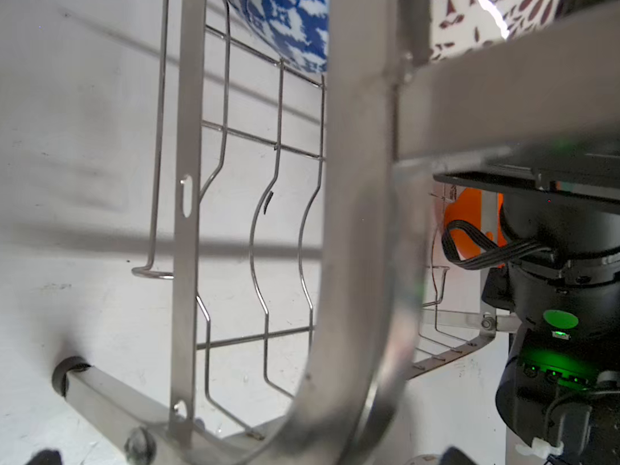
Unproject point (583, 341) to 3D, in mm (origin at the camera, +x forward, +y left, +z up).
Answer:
(235, -145, -56)

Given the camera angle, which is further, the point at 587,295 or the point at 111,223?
the point at 587,295

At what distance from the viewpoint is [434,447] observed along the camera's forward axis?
471mm

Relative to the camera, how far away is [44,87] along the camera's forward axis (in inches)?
5.75

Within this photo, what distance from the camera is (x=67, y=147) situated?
153 mm

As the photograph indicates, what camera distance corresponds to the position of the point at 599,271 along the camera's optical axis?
0.662 feet

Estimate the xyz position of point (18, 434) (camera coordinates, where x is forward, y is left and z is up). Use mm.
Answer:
(136, 118, -76)

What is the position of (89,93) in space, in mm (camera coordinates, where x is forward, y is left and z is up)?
(161, 99, 58)

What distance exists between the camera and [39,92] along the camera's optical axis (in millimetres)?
144

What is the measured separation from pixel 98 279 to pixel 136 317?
2.6cm

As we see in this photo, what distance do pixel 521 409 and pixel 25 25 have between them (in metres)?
0.310

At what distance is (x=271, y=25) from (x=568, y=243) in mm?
160

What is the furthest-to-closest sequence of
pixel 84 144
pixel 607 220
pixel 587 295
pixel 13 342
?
pixel 587 295
pixel 607 220
pixel 84 144
pixel 13 342

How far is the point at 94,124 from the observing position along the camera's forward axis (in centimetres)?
16.2

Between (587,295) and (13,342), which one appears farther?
(587,295)

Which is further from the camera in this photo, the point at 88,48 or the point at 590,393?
the point at 590,393

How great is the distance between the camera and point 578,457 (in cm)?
24.5

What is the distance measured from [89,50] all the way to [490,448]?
724mm

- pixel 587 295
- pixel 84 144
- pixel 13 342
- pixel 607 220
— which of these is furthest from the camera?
pixel 587 295

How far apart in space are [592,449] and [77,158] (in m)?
0.308

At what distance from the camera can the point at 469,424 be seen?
0.567 meters

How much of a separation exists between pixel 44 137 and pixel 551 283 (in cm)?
24.8

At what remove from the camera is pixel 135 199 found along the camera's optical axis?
0.177 metres
